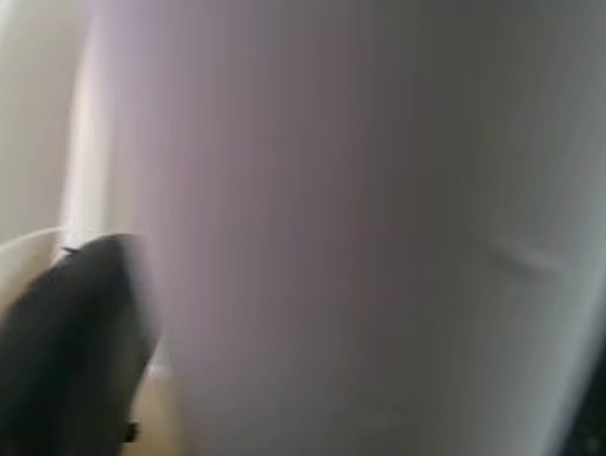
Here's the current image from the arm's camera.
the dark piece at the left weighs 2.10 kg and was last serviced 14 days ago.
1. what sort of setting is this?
it looks like somewhere indoors, with a pale wall-like background, but it's too blurry to say more.
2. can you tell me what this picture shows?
it's a blurry close-up of a pale greyish thing filling most of the view, with a dark rounded shape beside it and a light-coloured background.
3. What's the depth to the point at pixel x=389, y=185, in cm? Number only.
5.2
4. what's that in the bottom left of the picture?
a dark, rounded object
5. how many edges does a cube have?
a cube has 12 edges.
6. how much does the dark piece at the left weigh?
it weighs 2.10 kg.
7. What's the range from the camera to point x=223, y=15, in cm? Number only.
4.9
8. How far is point x=508, y=5 from me, looking through this camera, in cm? Number only.
4.8
9. What depth would a depth sensor at the camera report for point x=210, y=108, in cm? Number only.
5.4
